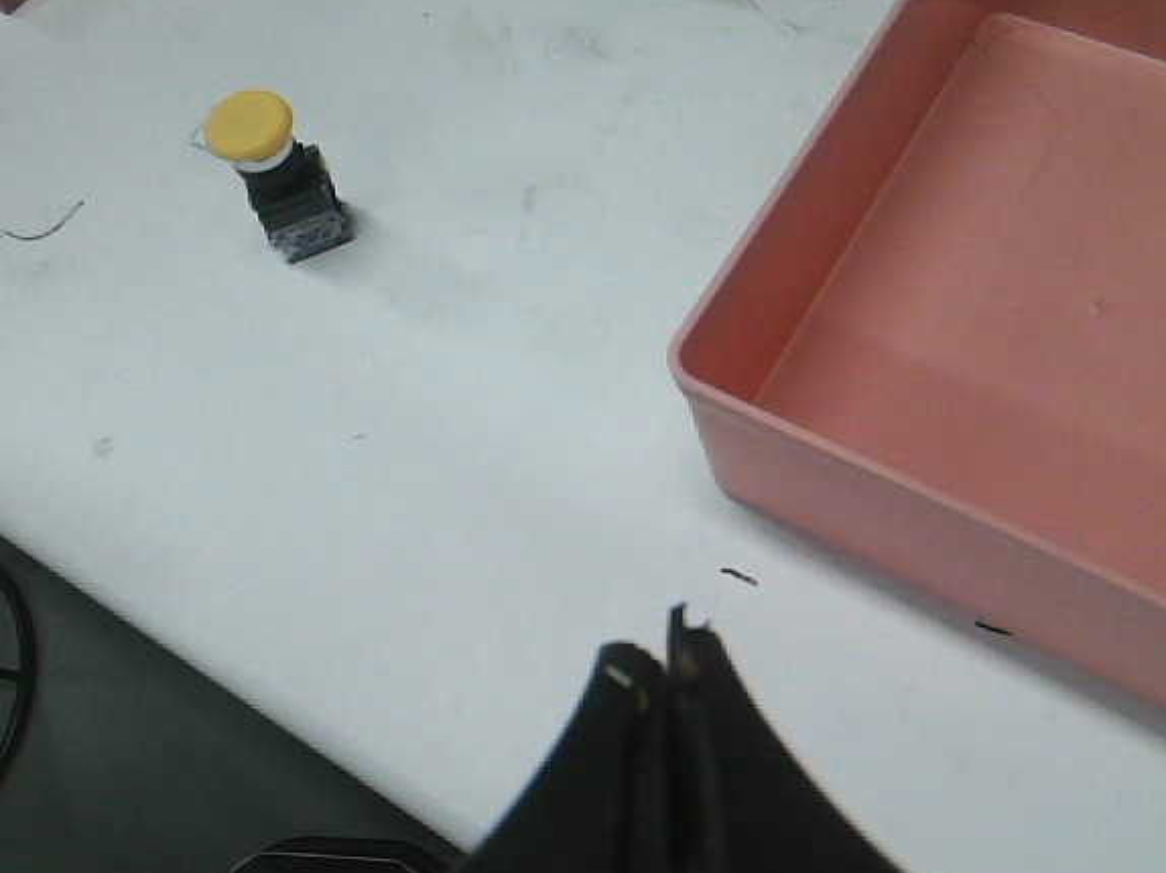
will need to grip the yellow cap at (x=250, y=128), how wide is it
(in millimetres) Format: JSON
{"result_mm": 37}
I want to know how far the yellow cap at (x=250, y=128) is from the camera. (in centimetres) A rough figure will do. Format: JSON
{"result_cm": 42}
